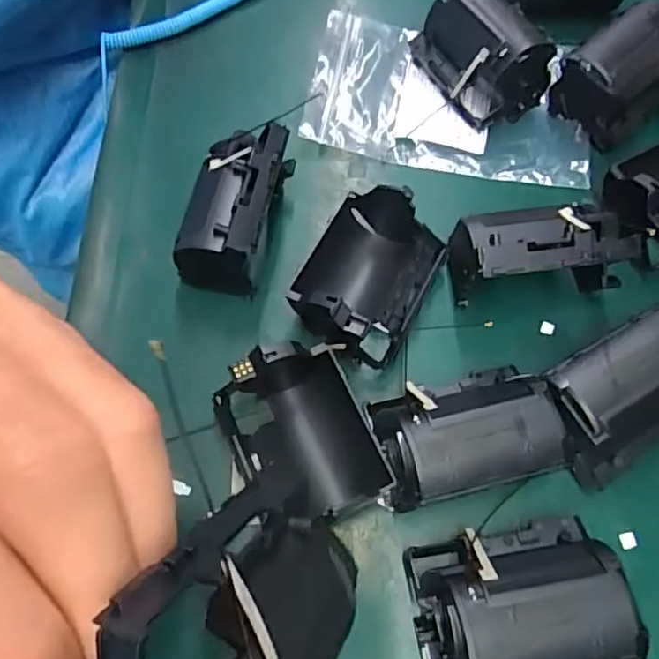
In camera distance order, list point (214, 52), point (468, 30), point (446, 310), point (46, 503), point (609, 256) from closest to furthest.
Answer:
point (46, 503), point (609, 256), point (446, 310), point (468, 30), point (214, 52)

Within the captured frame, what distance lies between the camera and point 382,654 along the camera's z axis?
0.224 m

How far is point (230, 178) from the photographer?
0.874 feet

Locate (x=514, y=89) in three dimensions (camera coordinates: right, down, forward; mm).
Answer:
(98, -127, 311)

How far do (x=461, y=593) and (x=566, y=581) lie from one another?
0.118ft

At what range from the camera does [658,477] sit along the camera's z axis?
0.822 feet

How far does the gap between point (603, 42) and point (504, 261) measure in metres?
0.147

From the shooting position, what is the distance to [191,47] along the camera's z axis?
1.173 ft

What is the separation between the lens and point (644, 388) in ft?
0.738

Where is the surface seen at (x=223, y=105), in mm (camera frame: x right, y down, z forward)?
(-59, -126, 332)

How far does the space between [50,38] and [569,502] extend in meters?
0.448

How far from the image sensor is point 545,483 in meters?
0.248

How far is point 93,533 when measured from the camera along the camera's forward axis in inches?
4.26

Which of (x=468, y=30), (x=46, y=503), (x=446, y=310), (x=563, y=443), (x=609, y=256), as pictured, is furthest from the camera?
(x=468, y=30)

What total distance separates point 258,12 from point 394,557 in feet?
1.055

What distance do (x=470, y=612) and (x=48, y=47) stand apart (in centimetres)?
46.0

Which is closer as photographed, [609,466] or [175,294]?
[609,466]

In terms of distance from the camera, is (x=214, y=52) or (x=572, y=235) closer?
(x=572, y=235)

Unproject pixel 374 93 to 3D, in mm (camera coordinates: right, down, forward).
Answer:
(26, -134, 333)

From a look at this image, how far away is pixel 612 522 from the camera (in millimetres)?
244

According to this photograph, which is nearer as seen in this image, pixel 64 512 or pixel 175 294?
pixel 64 512

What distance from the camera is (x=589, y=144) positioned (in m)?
0.321

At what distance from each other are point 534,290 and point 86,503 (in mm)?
229
